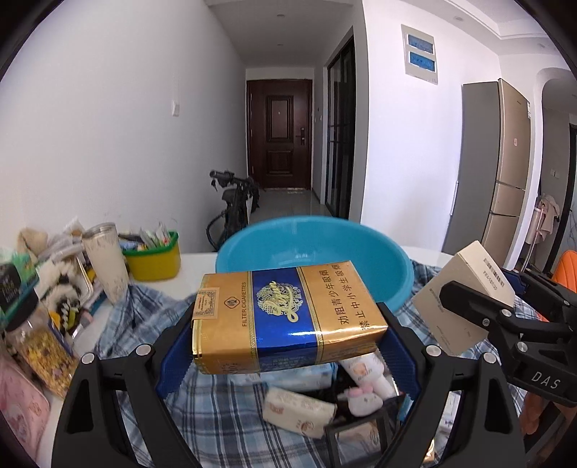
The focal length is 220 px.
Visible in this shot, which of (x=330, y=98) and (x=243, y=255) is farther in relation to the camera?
(x=330, y=98)

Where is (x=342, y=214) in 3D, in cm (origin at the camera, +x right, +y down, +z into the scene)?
(65.7, -35.2, 259.8)

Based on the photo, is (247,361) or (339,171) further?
(339,171)

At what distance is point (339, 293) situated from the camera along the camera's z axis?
0.105 meters

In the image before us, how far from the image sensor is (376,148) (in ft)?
4.663

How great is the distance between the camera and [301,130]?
374.1 cm

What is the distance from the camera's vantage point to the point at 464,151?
1.324 metres

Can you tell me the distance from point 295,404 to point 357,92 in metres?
1.920

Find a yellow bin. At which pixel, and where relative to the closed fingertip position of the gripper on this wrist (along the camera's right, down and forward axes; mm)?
[155, 261], offset (-295, 5, 301)

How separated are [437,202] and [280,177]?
306.0 cm

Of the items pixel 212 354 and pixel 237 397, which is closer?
pixel 212 354

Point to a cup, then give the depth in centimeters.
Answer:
(106, 266), 32.4 centimeters

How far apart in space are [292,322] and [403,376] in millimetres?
53

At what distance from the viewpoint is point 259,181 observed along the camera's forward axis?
4.160 m

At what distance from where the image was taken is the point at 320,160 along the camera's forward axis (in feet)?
11.181

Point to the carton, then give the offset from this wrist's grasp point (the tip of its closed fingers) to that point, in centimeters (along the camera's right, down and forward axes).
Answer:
(289, 317), offset (0.1, -0.3, -3.8)

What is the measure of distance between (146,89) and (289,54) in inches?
116.21

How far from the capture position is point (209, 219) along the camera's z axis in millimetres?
1871

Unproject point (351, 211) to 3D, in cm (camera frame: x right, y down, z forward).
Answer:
(55.9, -28.6, 190.5)

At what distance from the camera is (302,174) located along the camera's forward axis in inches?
162.66

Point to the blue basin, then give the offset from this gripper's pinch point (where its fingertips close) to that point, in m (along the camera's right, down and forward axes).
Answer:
(379, 259), offset (0.188, -0.001, 0.300)
